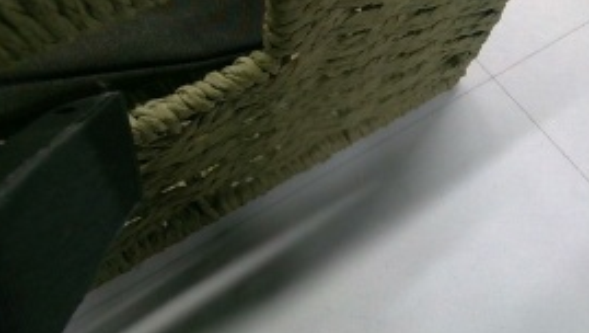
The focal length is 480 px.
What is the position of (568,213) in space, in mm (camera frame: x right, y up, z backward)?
(101, -18, -167)

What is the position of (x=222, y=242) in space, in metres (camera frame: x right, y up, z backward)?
(-0.023, -0.024, -0.157)

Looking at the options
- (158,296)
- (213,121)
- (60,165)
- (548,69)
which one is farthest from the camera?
(548,69)

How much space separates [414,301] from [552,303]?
0.157ft

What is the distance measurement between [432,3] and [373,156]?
0.208ft

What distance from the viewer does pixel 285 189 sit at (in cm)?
16.6

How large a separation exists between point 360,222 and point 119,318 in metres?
0.079

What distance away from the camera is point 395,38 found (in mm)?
131

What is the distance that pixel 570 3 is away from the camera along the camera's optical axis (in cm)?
21.5

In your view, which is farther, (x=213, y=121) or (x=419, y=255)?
(x=419, y=255)

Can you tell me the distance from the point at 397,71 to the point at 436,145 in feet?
0.135

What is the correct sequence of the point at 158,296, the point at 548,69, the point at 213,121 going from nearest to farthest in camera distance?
the point at 213,121
the point at 158,296
the point at 548,69

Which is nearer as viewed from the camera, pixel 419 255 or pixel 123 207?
pixel 123 207

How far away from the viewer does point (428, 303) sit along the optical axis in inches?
5.93

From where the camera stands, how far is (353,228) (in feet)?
0.526

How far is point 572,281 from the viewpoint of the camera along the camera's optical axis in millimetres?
156

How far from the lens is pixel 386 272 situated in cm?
15.4

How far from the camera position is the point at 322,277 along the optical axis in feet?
0.501

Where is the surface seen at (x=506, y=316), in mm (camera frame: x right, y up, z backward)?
(69, -49, -150)

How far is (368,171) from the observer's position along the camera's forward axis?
170 millimetres

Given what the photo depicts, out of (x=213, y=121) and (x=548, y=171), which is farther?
(x=548, y=171)

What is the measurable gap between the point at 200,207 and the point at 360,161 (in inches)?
2.33
